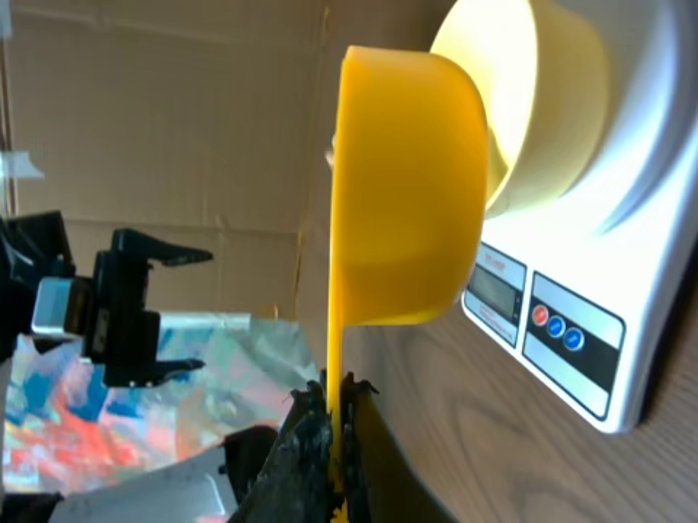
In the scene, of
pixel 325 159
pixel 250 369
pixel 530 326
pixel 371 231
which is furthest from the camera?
pixel 250 369

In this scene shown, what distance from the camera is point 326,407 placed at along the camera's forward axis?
0.288ft

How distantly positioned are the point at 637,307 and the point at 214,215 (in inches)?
35.61

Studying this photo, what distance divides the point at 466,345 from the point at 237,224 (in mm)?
738

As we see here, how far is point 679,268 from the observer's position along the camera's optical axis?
20.4 cm

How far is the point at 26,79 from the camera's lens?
0.839 metres

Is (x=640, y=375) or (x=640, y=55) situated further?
(x=640, y=375)

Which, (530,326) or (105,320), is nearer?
(530,326)

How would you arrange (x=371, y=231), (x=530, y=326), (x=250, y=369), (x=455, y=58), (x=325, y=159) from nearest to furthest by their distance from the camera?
(x=371, y=231) < (x=455, y=58) < (x=530, y=326) < (x=325, y=159) < (x=250, y=369)

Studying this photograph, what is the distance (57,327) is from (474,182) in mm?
349

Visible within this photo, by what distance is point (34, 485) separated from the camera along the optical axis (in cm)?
110.8

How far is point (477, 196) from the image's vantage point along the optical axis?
3.66 inches

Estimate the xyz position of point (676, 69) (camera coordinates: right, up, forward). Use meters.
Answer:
(0.123, 0.073, 0.184)

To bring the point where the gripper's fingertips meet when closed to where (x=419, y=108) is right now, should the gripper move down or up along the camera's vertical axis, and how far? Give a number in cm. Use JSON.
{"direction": "up", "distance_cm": 6.3}

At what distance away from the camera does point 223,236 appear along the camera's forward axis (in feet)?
3.358

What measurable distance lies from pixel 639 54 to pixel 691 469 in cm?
17.5

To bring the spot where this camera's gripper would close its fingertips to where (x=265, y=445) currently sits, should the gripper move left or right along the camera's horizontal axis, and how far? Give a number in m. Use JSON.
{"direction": "left", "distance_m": 0.092}

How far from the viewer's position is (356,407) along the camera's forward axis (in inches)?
3.18

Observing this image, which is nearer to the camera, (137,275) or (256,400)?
(137,275)

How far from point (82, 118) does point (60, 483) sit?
888 millimetres

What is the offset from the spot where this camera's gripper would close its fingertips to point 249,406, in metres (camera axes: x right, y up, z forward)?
(-0.245, -0.329, 1.077)

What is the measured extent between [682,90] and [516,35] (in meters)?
0.065

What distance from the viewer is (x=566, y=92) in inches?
7.57

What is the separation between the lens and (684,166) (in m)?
0.192

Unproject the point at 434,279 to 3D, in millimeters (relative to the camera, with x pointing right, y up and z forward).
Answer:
(17, -4, 95)

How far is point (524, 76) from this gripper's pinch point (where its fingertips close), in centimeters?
16.2

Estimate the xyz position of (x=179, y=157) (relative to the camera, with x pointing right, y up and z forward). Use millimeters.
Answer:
(-350, 214, 950)
